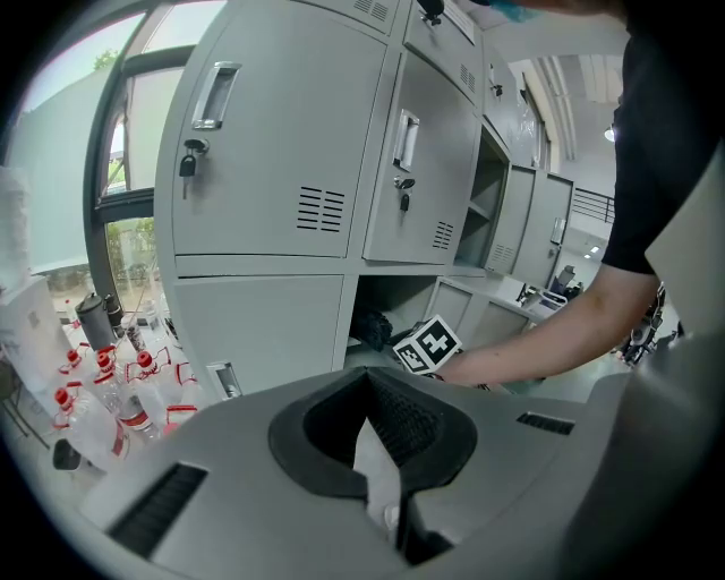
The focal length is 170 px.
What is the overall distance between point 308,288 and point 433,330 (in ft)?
0.696

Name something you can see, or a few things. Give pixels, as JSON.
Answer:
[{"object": "umbrella", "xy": [370, 330]}]

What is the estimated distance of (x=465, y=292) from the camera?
40.7 cm

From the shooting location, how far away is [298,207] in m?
0.223

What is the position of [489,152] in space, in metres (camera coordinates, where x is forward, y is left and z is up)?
(0.419, -0.442, 0.478)

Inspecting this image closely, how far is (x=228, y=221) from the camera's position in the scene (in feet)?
0.606

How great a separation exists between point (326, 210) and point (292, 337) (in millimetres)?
227

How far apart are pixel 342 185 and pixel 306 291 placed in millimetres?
180

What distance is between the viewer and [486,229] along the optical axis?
0.582 metres

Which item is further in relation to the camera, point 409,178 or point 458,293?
point 458,293

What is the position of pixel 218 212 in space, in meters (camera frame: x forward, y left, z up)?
(0.173, 0.190, 0.100)

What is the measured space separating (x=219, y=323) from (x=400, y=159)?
392mm

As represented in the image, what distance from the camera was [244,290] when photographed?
0.722 feet

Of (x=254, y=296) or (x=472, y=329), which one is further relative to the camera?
(x=472, y=329)

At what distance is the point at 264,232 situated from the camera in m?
0.214

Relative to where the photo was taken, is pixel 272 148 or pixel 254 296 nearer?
pixel 272 148

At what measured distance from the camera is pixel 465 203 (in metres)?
0.378

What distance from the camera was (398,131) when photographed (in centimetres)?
22.3
